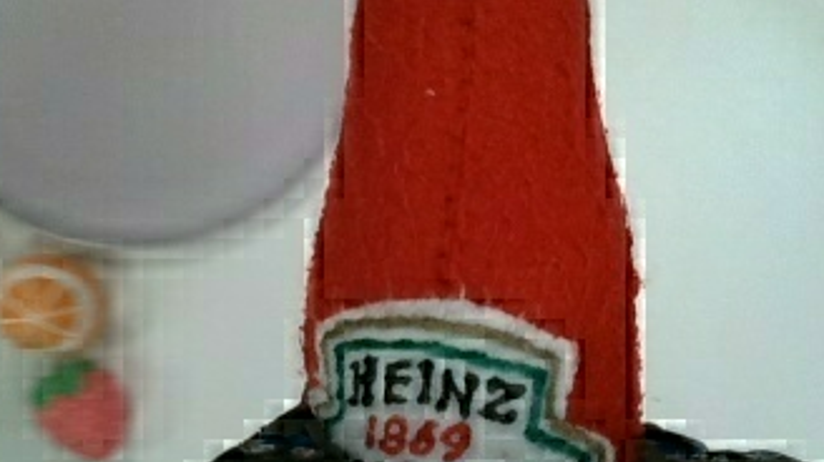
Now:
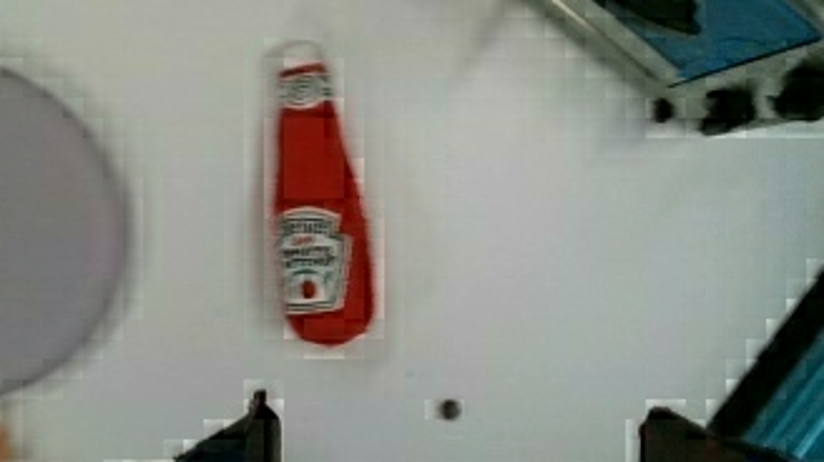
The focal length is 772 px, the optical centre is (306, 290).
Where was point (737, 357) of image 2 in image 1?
out of view
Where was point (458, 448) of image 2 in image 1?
out of view
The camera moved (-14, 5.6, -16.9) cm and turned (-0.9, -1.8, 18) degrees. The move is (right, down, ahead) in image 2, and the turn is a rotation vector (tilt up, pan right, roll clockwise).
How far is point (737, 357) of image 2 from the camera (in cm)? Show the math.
Match in image 1: out of view, so can't triangulate
Estimated depth ≈ 49.1 cm
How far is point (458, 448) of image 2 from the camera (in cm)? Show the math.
Match in image 1: out of view, so can't triangulate
Estimated depth ≈ 50.3 cm
